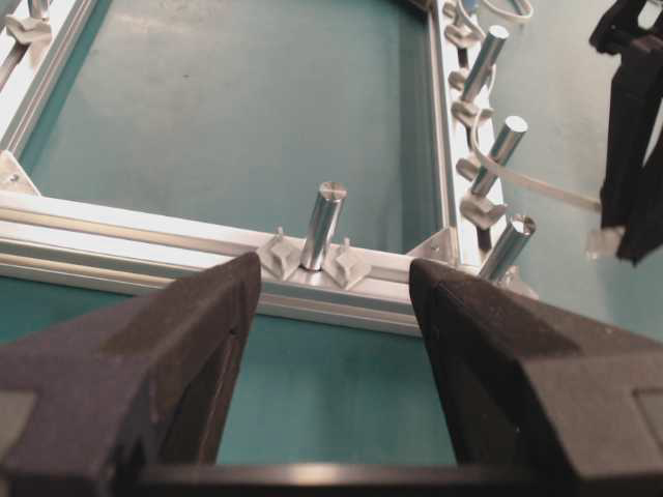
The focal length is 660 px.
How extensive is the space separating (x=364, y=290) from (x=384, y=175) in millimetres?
117

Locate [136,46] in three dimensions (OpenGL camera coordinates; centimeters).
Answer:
(-12.5, 13.3, -44.2)

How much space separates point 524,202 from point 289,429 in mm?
224

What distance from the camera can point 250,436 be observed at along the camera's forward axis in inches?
11.57

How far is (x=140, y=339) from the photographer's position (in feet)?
0.279

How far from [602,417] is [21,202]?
301mm

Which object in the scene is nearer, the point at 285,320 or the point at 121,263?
the point at 121,263

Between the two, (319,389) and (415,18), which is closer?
(319,389)

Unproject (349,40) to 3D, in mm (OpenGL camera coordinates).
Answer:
(21, 152, -496)

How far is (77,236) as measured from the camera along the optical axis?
12.12 inches

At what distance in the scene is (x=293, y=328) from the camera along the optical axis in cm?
33.3

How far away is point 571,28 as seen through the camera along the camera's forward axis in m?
0.577

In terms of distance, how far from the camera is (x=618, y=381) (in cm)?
7.4

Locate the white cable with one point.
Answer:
(548, 192)

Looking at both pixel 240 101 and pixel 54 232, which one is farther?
pixel 240 101

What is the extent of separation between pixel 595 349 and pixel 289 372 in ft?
0.808

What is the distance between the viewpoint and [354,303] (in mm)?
324

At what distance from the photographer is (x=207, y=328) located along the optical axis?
10.3 centimetres
